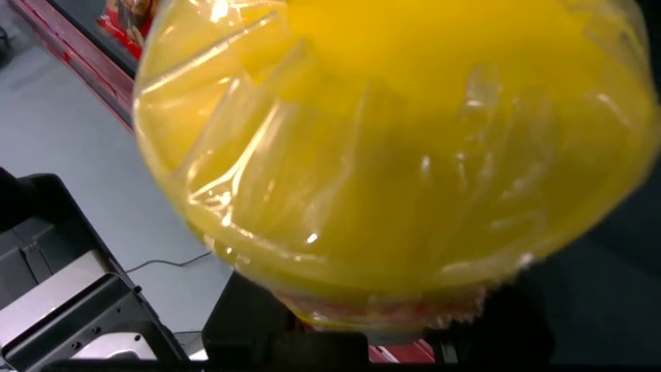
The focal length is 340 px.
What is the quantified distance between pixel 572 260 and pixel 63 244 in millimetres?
628

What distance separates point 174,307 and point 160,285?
0.340ft

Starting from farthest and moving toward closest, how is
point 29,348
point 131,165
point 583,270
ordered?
point 131,165
point 29,348
point 583,270

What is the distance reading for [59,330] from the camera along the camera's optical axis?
0.44 m

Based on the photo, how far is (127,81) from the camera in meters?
0.43

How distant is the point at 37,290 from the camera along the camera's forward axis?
1.510 feet

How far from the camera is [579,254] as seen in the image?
0.25m

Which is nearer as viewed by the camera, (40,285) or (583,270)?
(583,270)

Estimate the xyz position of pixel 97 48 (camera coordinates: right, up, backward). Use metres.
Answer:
(-0.328, 0.197, -0.475)

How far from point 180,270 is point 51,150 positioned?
96.1 cm

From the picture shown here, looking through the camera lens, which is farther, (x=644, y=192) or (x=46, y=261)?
(x=46, y=261)

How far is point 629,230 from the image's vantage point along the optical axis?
256mm

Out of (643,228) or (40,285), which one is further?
(40,285)

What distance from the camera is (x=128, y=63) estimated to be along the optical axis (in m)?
0.44

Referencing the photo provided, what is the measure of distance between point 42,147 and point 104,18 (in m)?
1.53

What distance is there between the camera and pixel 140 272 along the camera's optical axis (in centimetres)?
128.1

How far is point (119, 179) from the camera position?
4.758 ft

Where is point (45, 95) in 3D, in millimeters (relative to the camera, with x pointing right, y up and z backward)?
(-1497, 487, -1779)

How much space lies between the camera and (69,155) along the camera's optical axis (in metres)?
1.56

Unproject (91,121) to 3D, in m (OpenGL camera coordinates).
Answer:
(-1.153, 0.322, -1.631)

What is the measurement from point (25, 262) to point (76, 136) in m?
1.40

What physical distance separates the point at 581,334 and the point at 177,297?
49.42 inches

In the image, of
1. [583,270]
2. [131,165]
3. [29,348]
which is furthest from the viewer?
[131,165]
